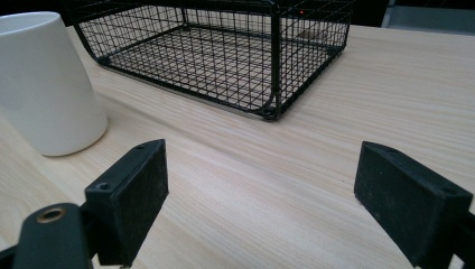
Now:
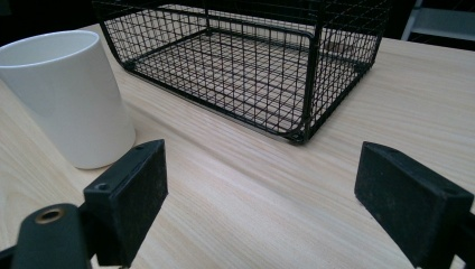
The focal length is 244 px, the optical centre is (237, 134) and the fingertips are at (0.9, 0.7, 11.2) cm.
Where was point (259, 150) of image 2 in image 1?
[233, 128]
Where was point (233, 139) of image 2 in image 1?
[207, 120]
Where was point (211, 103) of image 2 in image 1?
[185, 89]
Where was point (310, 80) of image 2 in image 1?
[276, 56]
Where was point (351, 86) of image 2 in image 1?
[323, 67]
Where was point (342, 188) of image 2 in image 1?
[315, 157]
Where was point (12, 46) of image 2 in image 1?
out of view
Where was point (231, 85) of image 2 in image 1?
[202, 74]
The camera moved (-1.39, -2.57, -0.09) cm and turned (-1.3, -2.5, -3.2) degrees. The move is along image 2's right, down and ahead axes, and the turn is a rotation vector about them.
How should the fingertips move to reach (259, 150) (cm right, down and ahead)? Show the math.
In image 1: (233, 128)
Lens distortion: small
With the camera's turn undone = (233, 128) rotated by (1.3, 2.5, 3.2) degrees = (244, 123)
Disparity in y = 123 - 150 = -27 px
Pixels from centre = 123 - 134 = -11 px
Depth = (focal length * move down - pixels from centre * move ahead) / disparity = (244 * (-2.57) - (-11) * (-0.09)) / (-27) = (-627.08 - 0.99) / (-27) = -628.07 / (-27) = 23.3 cm
Right of the camera = (x - centre x) * depth / focal length = (259 - 237) * 23.3 / 244 = 2.1 cm
Down from the camera = (y - centre y) * depth / focal length = (150 - 134) * 23.3 / 244 = 1.5 cm
Offset = (right, down, depth) - fingertips = (2.1, 1.5, 23.3) - (0.9, 0.7, 11.2) = (1.2, 0.8, 12.1) cm
Between the fingers? no
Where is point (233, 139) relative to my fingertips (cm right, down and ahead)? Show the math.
In image 1: (207, 120)
Lens distortion: small
With the camera's turn undone = (207, 120) rotated by (1.3, 2.5, 3.2) degrees = (219, 113)
Disparity in y = 113 - 139 = -26 px
Pixels from centre = 113 - 134 = -21 px
Depth = (focal length * move down - pixels from centre * move ahead) / disparity = (244 * (-2.57) - (-21) * (-0.09)) / (-26) = (-627.08 - 1.89) / (-26) = -628.97 / (-26) = 24.2 cm
Right of the camera = (x - centre x) * depth / focal length = (233 - 237) * 24.2 / 244 = -0.4 cm
Down from the camera = (y - centre y) * depth / focal length = (139 - 134) * 24.2 / 244 = 0.5 cm
Offset = (right, down, depth) - fingertips = (-0.4, 0.5, 24.2) - (0.9, 0.7, 11.2) = (-1.3, -0.2, 13.0) cm
Between the fingers? no
